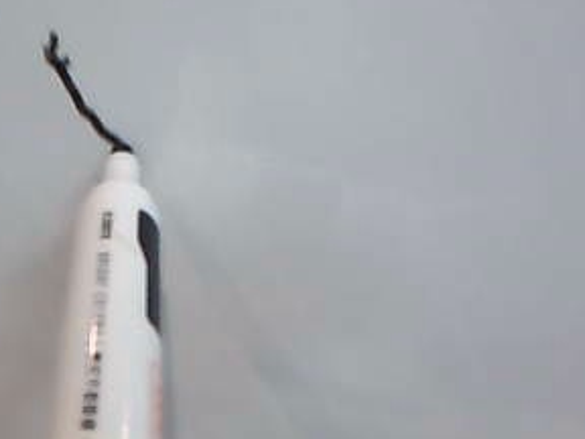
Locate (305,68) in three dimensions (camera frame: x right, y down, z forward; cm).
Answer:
(0.2, -2.7, 16.8)

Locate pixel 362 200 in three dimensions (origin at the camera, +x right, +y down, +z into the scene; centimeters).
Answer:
(1.2, -0.3, 16.9)

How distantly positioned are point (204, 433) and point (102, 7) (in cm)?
8.9

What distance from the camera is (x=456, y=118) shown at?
0.162 metres

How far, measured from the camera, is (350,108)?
16.6 cm

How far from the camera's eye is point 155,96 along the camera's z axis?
17.9cm

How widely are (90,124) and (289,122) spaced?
0.143ft

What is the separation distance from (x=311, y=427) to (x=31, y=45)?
96mm

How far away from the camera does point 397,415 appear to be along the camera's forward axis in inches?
6.86

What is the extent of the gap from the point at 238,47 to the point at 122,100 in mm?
27

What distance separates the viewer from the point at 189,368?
0.619 feet

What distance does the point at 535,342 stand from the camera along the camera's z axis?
0.164m

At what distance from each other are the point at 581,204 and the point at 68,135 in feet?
0.325

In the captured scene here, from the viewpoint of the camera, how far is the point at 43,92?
0.619 feet

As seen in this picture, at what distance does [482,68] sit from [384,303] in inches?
1.76

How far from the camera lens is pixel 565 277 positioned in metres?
0.161

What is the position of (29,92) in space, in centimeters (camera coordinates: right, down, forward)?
(-5.5, -2.7, 19.0)

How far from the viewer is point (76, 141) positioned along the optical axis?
0.188 meters
